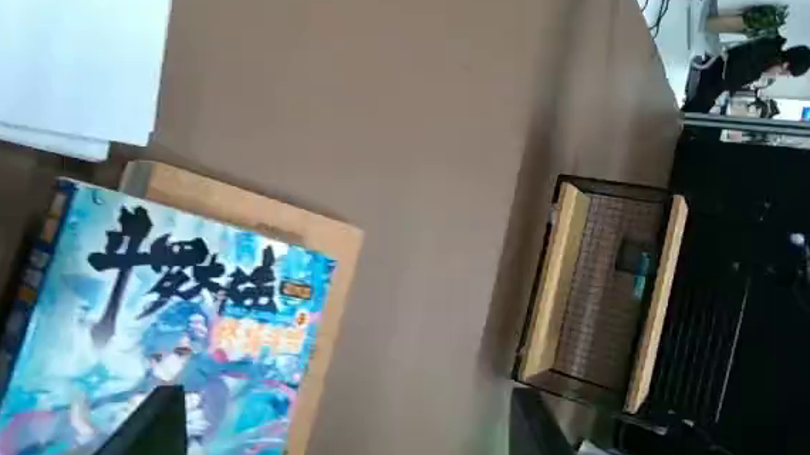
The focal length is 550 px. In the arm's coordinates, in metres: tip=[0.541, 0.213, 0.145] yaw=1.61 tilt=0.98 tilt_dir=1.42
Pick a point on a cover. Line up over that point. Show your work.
Cover: at (157, 337)
Where the gripper would land: (137, 303)
Offset right in the image ~ 0.006 m
Offset up in the image ~ -0.018 m
Image right, in the arm's axes = (cos(yaw), sin(yaw)) = (cos(1.61), sin(1.61)) = (-0.039, 0.999)
Image up, in the arm's axes = (-sin(yaw), cos(yaw)) = (-0.999, -0.039)
Move = offset right * image right + offset up * image up = 0.006 * (-0.039, 0.999) + (-0.018) * (-0.999, -0.039) = (0.018, 0.007) m
Target = tip + move = (0.541, 0.213) + (0.018, 0.007) = (0.559, 0.220) m
Distance to move = sqrt(0.018**2 + 0.007**2) = 0.019 m
Already lined up (within 0.02 m)? 0.019 < 0.02, so yes
